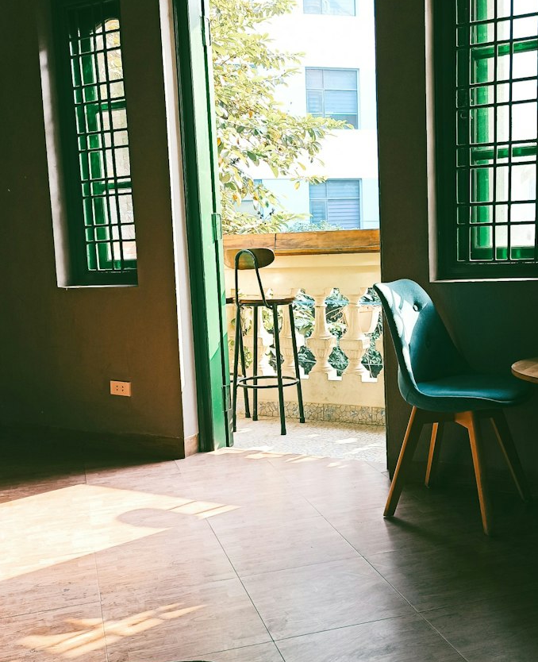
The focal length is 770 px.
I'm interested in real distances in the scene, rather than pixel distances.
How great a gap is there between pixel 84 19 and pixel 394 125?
6.90 feet

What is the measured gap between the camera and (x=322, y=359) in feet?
17.4

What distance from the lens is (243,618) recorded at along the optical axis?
8.16 ft

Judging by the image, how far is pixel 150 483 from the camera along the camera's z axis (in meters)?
3.91

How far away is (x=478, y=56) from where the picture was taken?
345 centimetres

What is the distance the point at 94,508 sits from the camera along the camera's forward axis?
3.59 metres

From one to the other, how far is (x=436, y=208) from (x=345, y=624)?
1.98 m

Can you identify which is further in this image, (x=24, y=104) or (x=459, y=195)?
(x=24, y=104)

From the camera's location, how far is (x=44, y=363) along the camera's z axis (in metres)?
4.77

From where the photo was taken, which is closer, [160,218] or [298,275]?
[160,218]

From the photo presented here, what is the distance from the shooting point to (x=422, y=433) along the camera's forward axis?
3.66 meters

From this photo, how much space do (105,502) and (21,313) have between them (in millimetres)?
1651

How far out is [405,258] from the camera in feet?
11.8

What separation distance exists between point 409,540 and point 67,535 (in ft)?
4.64

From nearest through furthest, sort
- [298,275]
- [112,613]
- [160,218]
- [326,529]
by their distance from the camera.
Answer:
[112,613] < [326,529] < [160,218] < [298,275]

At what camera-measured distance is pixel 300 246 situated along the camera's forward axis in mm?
5265

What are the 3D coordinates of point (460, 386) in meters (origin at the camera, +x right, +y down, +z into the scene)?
(0.79, 0.23, 3.14)

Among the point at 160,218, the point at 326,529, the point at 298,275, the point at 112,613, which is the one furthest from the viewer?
the point at 298,275

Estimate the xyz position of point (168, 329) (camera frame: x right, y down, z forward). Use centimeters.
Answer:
(-55, -1, 427)

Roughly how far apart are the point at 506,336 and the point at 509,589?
3.94 feet

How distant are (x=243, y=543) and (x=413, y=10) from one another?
2.42 meters

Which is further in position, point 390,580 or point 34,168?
point 34,168

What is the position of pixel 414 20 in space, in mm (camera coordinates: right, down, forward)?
(655, -1398, 3393)
